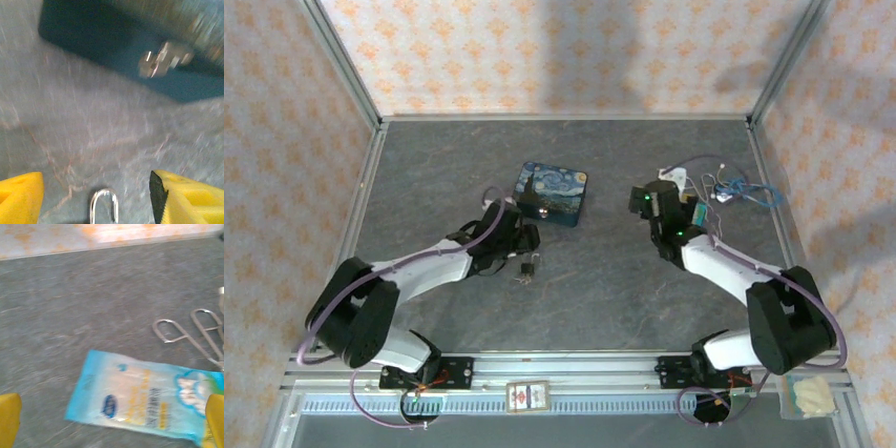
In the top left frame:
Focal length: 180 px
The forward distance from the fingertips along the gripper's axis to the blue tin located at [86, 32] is 6.2 centimeters.
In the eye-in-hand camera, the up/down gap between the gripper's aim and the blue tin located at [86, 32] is 6.7 centimeters up.
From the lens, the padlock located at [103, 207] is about 15.1 centimeters away.
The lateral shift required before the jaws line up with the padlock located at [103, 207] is 0.7 centimeters right.
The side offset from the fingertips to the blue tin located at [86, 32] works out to 0.7 centimeters left.
